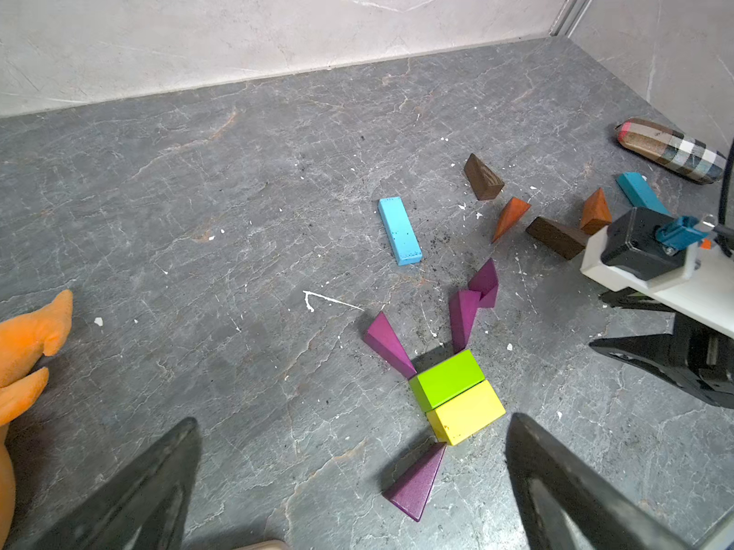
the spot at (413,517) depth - 23.9 cm
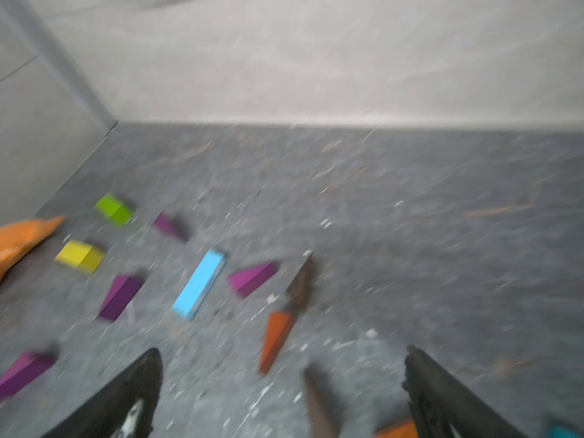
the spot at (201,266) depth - 35.2 cm
